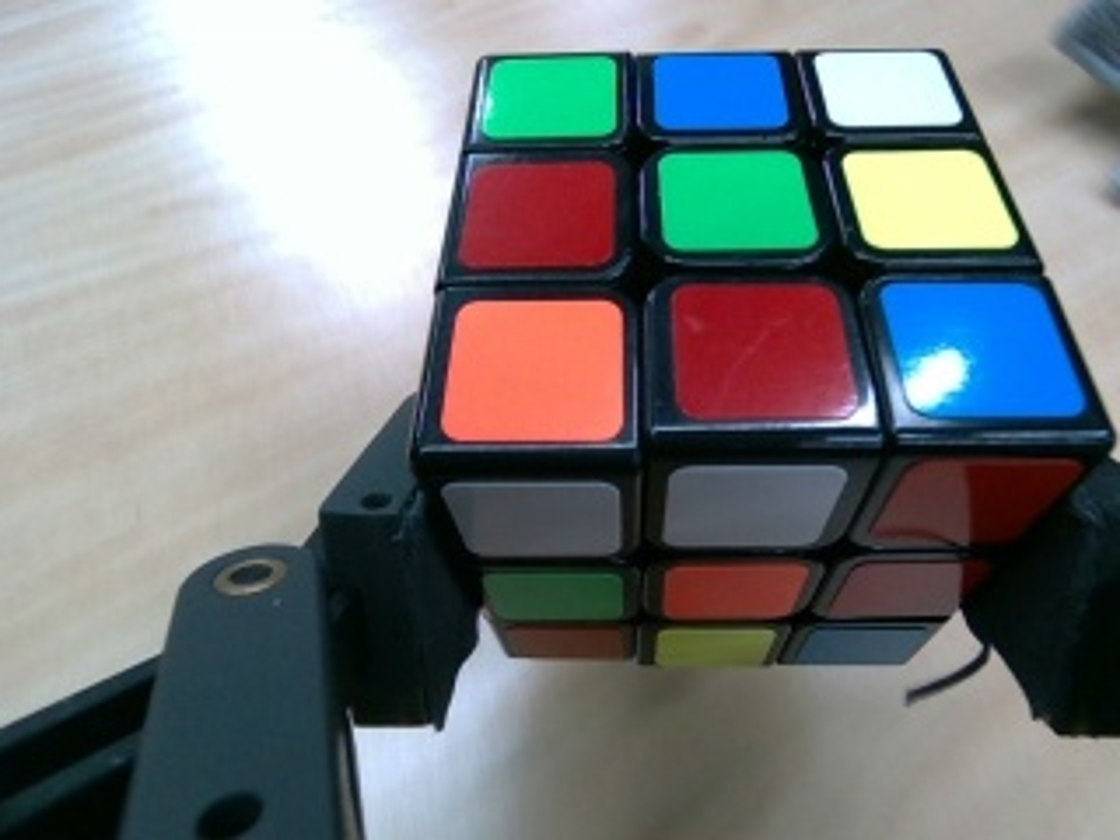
What would you say the width of the colour puzzle cube near (761, 407) is? Answer: 2.4in
